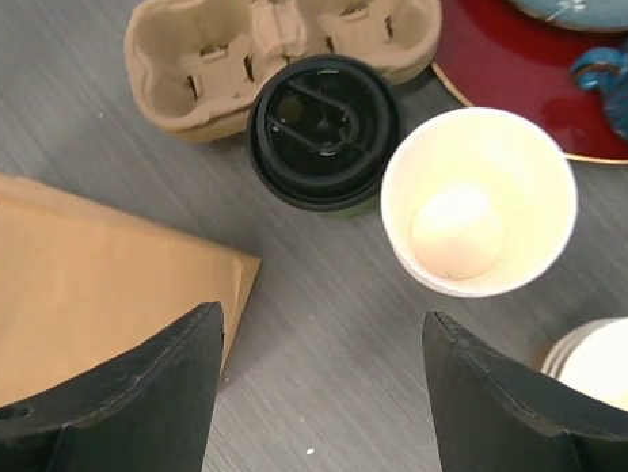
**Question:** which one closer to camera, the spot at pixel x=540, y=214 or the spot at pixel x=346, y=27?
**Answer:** In the comparison between the spot at pixel x=540, y=214 and the spot at pixel x=346, y=27, the closer to the camera is the spot at pixel x=540, y=214.

